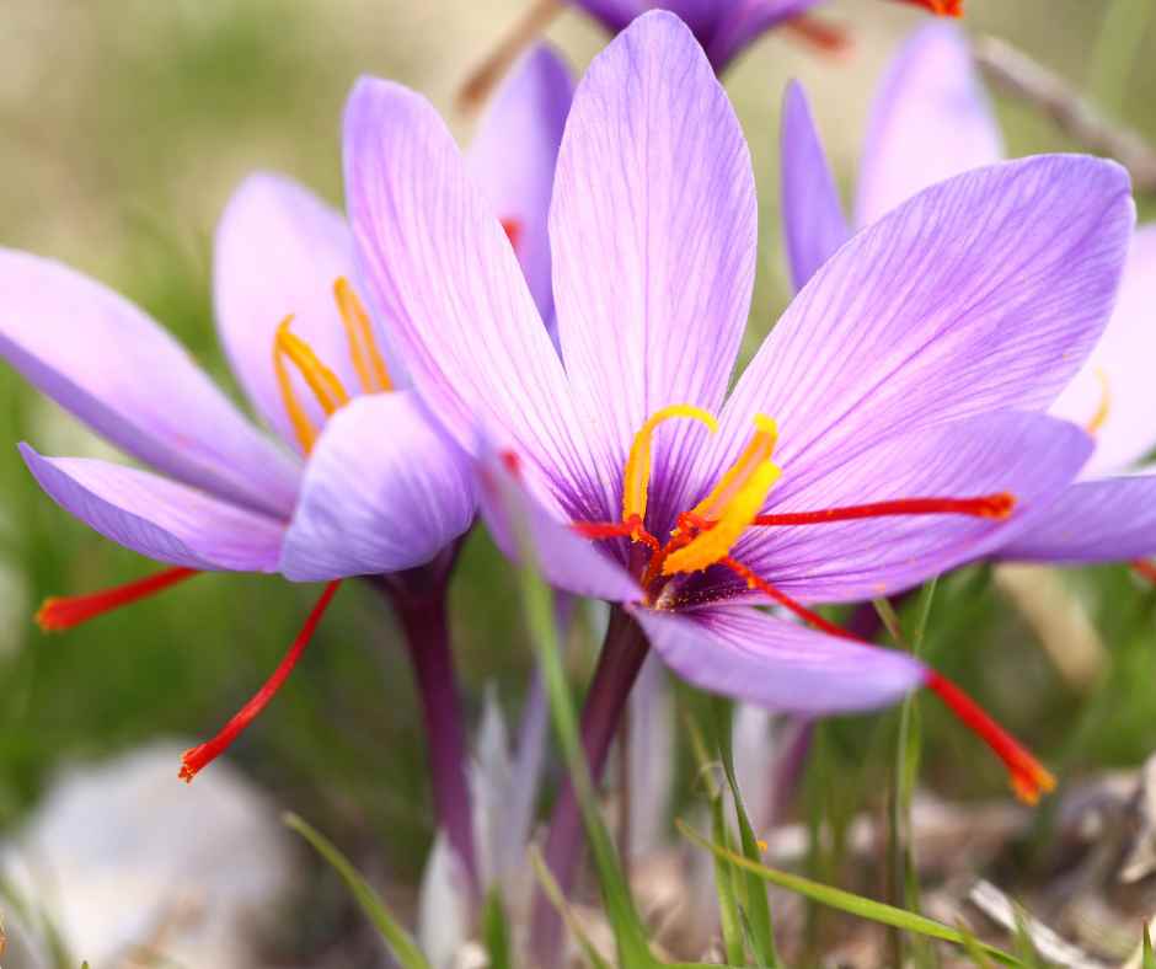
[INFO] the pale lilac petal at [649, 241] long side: 0.037 m
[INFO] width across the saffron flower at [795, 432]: 0.063 m
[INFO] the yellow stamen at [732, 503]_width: 0.004 m
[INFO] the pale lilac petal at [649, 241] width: 0.016 m
